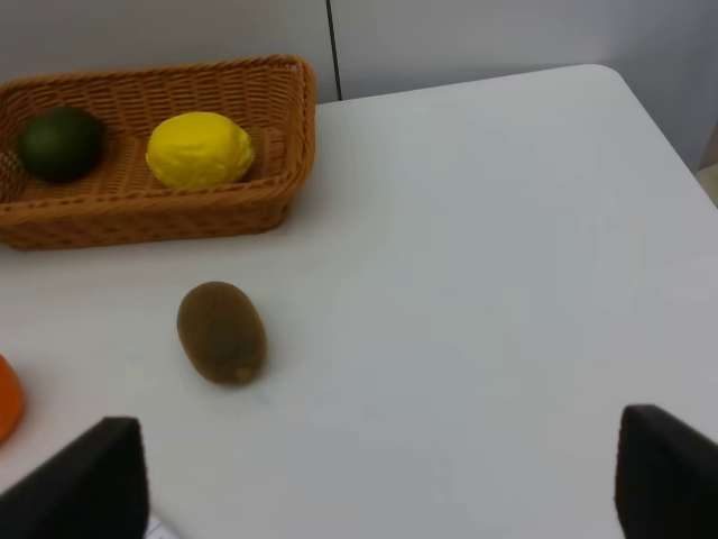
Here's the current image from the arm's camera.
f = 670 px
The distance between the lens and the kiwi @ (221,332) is 0.43 m.
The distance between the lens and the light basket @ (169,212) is 0.50 m.
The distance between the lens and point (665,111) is 0.77 m.
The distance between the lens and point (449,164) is 0.61 m.
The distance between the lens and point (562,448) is 0.40 m.
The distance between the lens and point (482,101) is 0.68 m.
